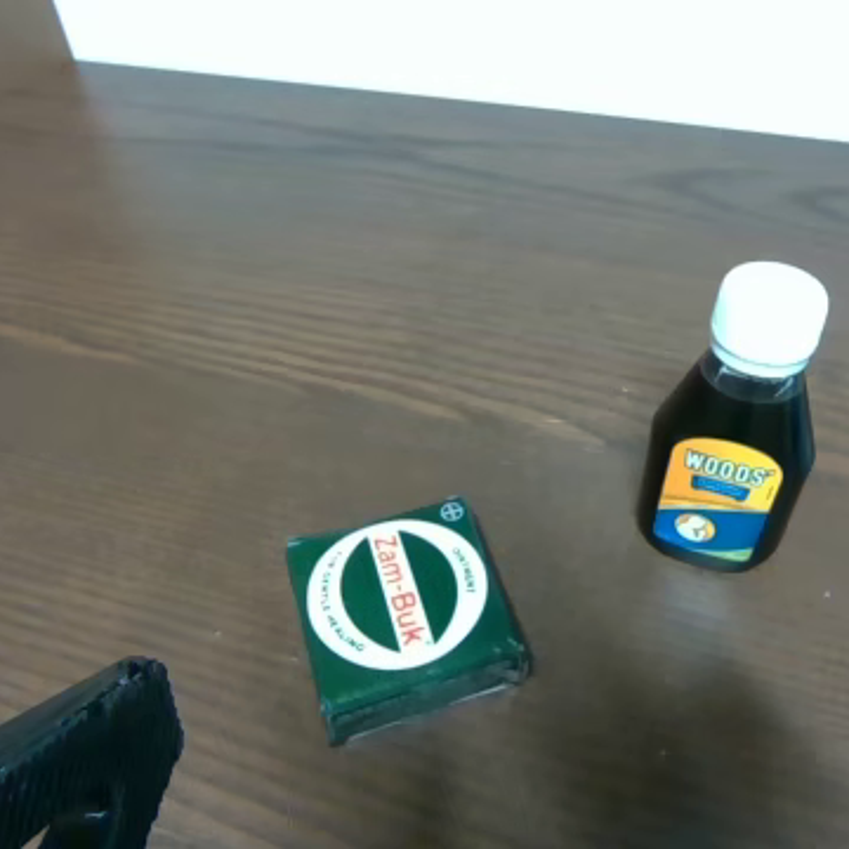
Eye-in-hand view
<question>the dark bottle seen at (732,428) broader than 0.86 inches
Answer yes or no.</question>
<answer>yes</answer>
